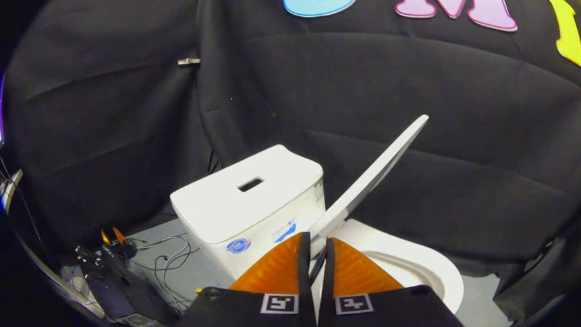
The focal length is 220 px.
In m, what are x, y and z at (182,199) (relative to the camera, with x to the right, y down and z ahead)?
(-0.233, 0.090, 0.432)

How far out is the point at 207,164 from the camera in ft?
4.001

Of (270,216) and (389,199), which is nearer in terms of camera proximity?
(270,216)

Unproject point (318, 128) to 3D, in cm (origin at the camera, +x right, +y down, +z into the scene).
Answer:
(10.0, -14.3, 77.2)

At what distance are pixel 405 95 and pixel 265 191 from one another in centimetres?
48.3

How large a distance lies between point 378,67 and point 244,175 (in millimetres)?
507

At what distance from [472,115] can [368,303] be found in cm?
63.8

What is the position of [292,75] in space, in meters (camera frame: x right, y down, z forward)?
(0.000, -0.359, 0.737)

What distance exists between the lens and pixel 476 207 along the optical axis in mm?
532

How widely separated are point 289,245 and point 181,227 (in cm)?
126.6

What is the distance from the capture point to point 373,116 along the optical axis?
2.072 feet

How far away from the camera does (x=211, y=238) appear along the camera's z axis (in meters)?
0.361

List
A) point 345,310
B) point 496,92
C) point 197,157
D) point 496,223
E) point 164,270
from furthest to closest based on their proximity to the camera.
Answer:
point 197,157
point 164,270
point 496,223
point 496,92
point 345,310

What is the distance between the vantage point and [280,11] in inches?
24.88

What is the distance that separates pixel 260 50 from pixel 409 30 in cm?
56.7

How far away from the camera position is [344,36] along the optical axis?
1.831 ft

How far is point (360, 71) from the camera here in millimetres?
588

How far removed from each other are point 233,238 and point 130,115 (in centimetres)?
83.2

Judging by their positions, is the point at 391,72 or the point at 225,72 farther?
the point at 225,72

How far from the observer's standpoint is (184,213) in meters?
0.401

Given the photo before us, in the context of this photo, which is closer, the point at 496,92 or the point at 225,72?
the point at 496,92

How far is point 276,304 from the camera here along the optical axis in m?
0.068

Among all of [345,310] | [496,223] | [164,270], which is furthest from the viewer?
[164,270]
